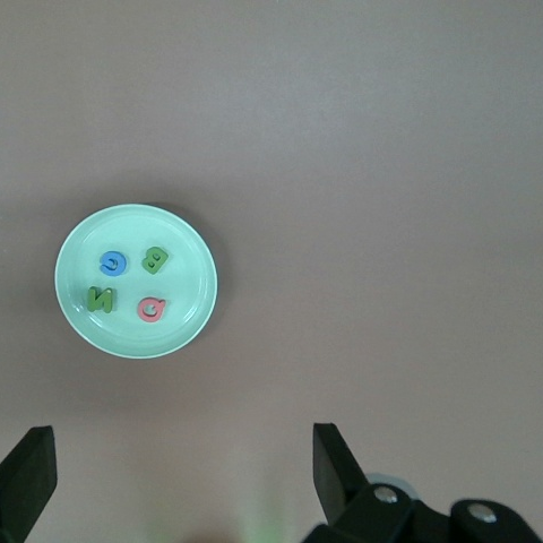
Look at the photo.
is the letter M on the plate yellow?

no, it's green

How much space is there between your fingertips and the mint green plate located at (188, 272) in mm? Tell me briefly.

392 millimetres.

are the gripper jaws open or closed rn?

open

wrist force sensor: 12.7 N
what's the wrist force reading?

The wrist force sensor reads 12.7 N.

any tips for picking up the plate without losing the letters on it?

Grip it by the rim and keep it level so the loose letters don't slide off.

